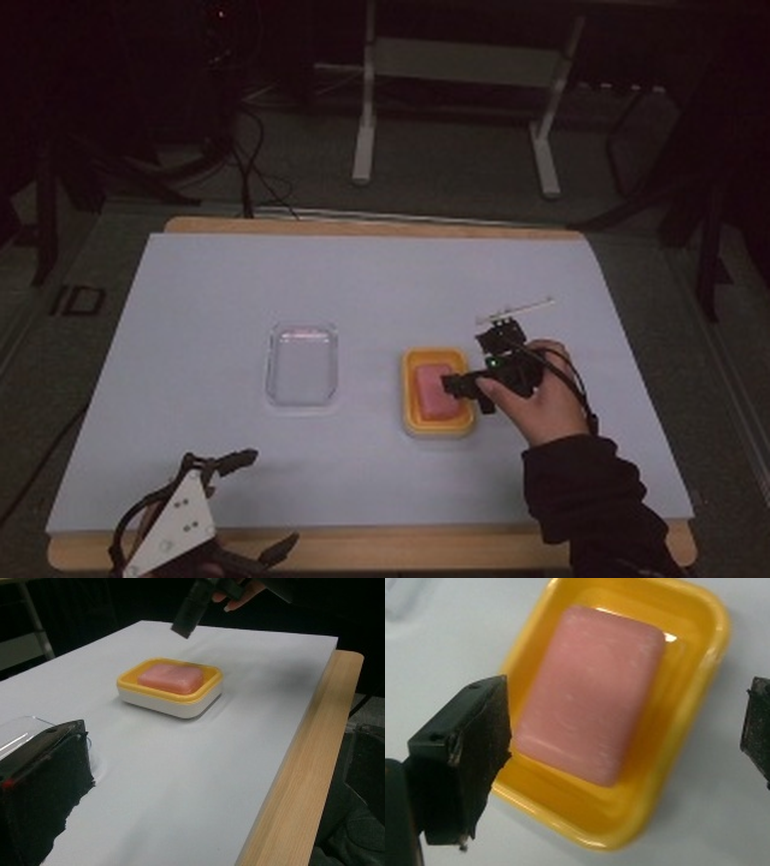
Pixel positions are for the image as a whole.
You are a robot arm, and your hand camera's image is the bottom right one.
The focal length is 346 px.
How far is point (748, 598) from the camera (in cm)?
19.4
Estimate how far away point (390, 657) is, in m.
0.22
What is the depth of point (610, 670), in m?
0.15
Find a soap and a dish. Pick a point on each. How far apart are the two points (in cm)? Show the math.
Soap: at (590, 691), depth ~ 15.3 cm
Dish: at (699, 598), depth ~ 16.1 cm
Gap in the image plane ~ 6.7 cm
Depth gap = 16.1 - 15.3 = 0.8 cm
Straight-line distance = sqrt(gap in the image plane**2 + depth gap**2) = sqrt(6.7**2 + 0.8**2) = 6.7 cm
